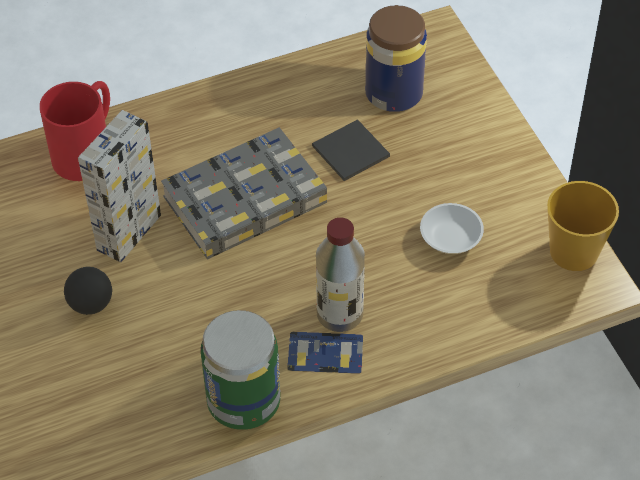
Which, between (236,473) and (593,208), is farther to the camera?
(236,473)

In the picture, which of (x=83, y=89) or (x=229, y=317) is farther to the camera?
(x=83, y=89)

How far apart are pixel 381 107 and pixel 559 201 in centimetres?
29.6

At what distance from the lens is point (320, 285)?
1755 millimetres

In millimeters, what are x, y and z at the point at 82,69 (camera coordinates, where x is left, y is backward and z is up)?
(476, -3078, 342)

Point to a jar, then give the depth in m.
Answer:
(241, 369), 1.631 m

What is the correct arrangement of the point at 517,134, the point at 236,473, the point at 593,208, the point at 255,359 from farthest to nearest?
the point at 236,473, the point at 517,134, the point at 593,208, the point at 255,359

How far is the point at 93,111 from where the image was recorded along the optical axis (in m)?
1.95

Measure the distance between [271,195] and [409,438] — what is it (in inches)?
31.08

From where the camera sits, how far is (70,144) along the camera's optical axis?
1.90m

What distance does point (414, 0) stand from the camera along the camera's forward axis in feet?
10.47

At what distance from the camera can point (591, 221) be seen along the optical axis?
1.87 m

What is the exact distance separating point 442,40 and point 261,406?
0.65 metres

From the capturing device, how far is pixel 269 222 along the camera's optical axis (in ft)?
6.21

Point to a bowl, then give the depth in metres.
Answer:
(451, 228), 1.897 metres

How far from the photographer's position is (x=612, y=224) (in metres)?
1.80

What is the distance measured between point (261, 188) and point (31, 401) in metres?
0.39

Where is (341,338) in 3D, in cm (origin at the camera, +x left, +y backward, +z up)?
(-2.5, -180.3, -11.6)

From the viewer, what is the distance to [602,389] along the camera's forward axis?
2610 mm
